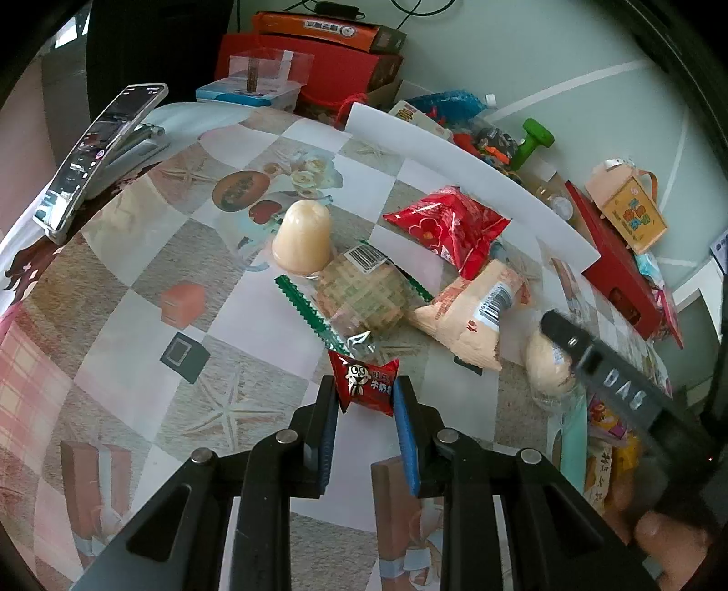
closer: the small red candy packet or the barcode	The small red candy packet.
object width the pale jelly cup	33 mm.
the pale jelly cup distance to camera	148 mm.
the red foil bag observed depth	177 mm.
